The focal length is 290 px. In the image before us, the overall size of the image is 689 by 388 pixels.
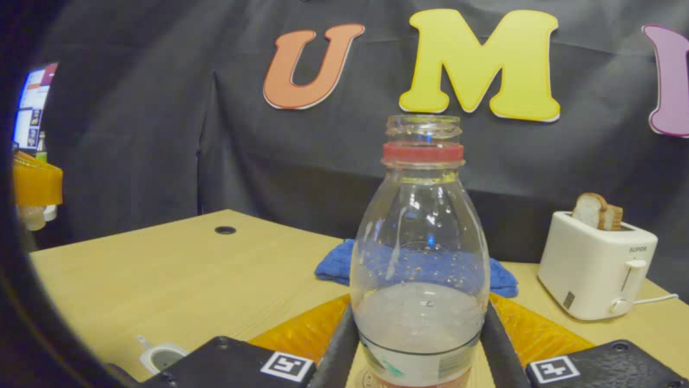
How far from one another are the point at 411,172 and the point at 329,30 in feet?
2.847

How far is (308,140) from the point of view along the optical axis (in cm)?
77.4

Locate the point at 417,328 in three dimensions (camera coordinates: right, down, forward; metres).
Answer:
(0.024, 0.058, 0.092)

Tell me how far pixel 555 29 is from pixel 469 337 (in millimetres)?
702

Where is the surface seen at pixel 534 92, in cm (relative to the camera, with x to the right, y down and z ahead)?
(38.3, -24.1, 44.1)

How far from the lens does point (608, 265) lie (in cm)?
24.1

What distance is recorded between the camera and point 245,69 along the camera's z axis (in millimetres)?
955

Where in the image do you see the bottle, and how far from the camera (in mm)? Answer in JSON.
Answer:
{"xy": [418, 271], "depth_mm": 92}

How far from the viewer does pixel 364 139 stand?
26.71 inches

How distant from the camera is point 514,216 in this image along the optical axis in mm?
514

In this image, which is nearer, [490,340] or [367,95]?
[490,340]

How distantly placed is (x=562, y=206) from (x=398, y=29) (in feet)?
2.149

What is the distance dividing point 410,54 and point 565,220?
563 mm

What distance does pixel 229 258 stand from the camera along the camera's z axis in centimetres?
54.9

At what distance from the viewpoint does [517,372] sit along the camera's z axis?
0.059 meters

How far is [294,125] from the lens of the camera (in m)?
0.804

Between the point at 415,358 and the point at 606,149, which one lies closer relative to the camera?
the point at 415,358

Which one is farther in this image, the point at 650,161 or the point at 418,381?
the point at 650,161
